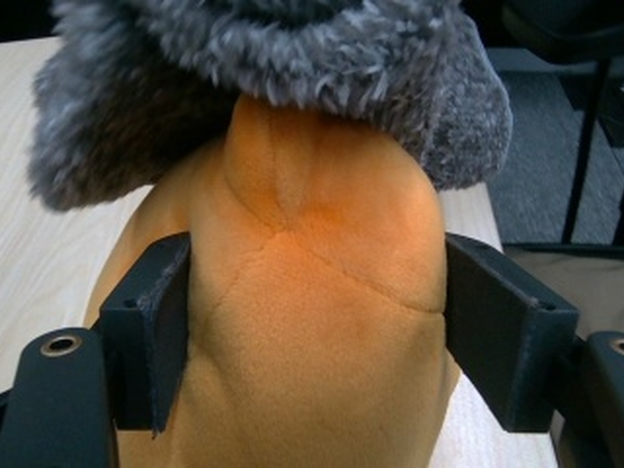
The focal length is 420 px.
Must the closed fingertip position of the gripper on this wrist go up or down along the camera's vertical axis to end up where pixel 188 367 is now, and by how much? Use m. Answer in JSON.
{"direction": "down", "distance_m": 0.019}

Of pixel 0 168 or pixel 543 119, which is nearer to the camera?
pixel 0 168

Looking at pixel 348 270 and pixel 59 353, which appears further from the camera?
pixel 348 270

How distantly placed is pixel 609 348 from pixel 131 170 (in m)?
0.100

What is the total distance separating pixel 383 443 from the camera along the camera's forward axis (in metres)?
0.083

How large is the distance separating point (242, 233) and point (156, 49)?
1.92 inches

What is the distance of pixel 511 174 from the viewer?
1.135 metres

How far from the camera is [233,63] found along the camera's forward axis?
0.079 meters

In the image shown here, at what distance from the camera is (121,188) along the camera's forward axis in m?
0.102

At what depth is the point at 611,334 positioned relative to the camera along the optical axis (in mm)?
70

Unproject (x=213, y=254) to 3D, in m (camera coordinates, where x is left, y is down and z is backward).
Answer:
(0.020, 0.004, -0.083)

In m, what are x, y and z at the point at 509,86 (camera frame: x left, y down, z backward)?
(-0.609, -0.456, -1.357)

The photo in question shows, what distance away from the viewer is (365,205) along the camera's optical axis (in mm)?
84

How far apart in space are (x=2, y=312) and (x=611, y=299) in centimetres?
39.7

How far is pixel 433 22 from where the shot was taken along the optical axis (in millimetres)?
73

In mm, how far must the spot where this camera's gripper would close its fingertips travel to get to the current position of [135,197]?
199

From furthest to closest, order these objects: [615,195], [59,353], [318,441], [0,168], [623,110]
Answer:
[623,110] > [615,195] > [0,168] > [318,441] > [59,353]

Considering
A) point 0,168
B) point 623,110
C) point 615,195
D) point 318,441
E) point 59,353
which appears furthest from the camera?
point 623,110

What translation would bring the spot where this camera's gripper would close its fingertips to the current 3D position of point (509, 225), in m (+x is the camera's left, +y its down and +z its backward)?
(-0.465, -0.028, -0.924)

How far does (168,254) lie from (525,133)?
1.330 m

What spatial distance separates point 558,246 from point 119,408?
444 mm

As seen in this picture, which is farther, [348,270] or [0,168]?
[0,168]

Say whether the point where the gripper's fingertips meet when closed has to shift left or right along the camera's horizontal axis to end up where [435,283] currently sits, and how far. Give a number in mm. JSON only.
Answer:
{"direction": "right", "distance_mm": 24}

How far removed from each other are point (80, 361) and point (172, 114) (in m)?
0.074

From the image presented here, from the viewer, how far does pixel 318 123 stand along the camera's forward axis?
0.272ft

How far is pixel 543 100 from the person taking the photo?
4.271 feet

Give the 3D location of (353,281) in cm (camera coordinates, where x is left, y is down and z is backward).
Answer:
(-0.8, 0.9, -8.2)
